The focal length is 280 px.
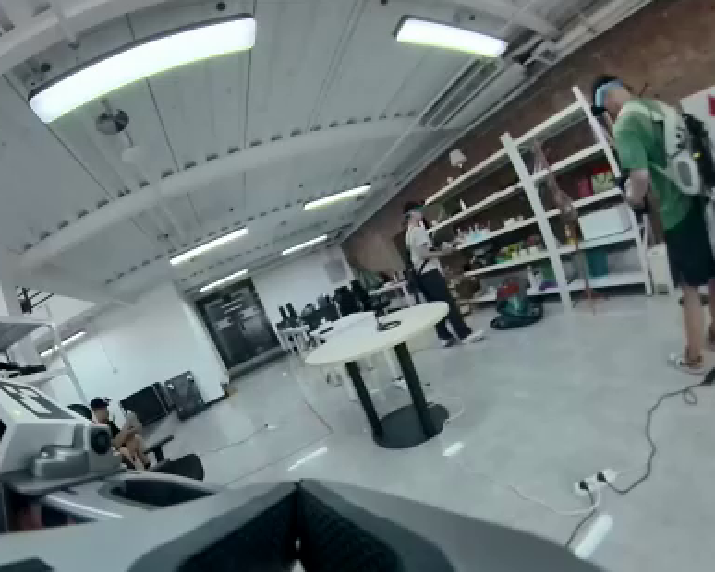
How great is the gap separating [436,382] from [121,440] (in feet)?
10.519

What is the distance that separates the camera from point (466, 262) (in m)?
4.344

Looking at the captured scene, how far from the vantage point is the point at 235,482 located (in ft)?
5.440

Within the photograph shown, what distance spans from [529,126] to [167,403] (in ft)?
23.605

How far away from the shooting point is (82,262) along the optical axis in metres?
2.553

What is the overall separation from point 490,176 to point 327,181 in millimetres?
2479

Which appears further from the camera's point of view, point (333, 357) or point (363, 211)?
point (363, 211)

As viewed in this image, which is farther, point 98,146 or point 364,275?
point 364,275

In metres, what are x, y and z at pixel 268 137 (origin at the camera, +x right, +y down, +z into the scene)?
(-0.872, -1.606, 2.773)

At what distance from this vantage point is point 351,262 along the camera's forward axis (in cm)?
606.4

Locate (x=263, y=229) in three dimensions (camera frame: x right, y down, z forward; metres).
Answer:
(-1.685, -1.076, 4.951)

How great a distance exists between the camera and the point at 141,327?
13.195 feet

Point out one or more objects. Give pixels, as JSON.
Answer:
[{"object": "table", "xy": [372, 336]}]

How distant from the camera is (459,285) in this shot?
4.490 metres

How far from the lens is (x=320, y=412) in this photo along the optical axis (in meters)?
2.587

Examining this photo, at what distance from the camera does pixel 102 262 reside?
2896 millimetres

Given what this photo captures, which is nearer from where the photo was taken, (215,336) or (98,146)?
(98,146)

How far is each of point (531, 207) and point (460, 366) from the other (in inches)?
82.76
